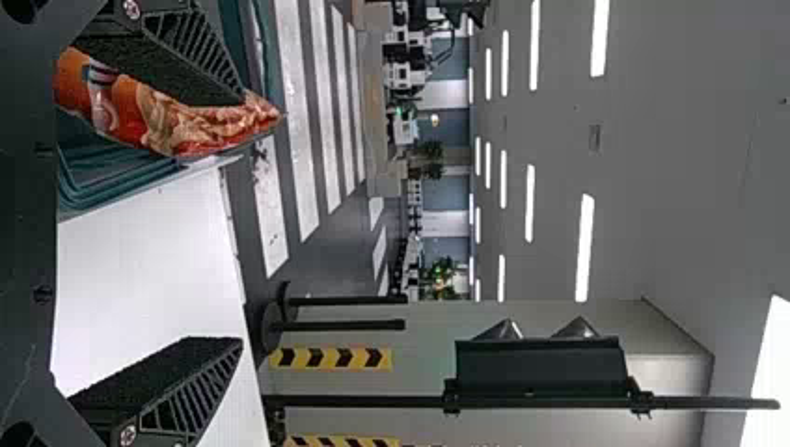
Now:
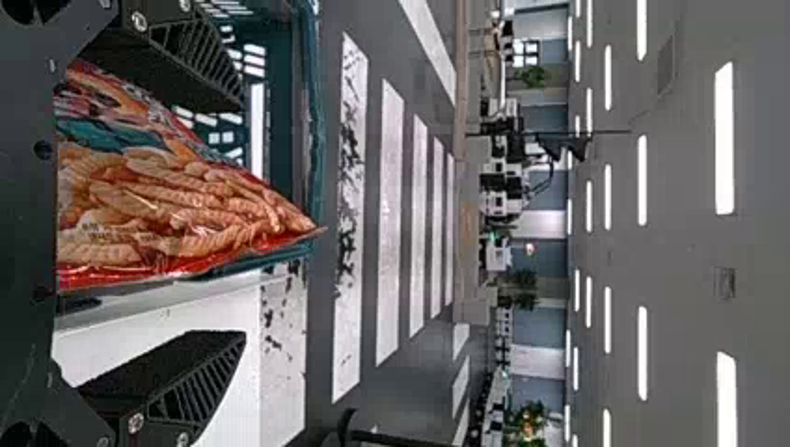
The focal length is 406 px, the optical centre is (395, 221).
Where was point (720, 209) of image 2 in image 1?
[593, 72]
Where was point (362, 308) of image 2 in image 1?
[281, 191]
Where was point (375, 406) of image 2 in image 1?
[306, 277]
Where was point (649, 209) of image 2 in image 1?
[539, 75]
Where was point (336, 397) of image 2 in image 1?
[270, 273]
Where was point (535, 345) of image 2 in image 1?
[443, 210]
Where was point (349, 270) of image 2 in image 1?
[263, 156]
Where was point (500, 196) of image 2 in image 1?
[403, 68]
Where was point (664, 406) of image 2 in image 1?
[544, 244]
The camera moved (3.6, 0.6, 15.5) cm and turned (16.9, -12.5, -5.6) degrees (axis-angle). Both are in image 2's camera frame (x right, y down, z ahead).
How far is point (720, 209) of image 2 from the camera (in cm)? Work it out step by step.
Match in image 1: (593, 72)
Lens distortion: small
Without the rotation = (593, 72) rotated by (-16.9, 12.5, 5.6) degrees = (711, 212)
Disparity in x = 711 − 720 = -9 px, too small to triangulate
Depth ≈ 341.8 cm
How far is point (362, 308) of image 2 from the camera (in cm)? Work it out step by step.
Match in image 1: (281, 191)
Lens distortion: small
Without the rotation = (281, 191) rotated by (-16.9, 12.5, 5.6) degrees = (369, 305)
Disparity in x = 369 − 362 = 7 px, too small to triangulate
Depth ≈ 281.2 cm
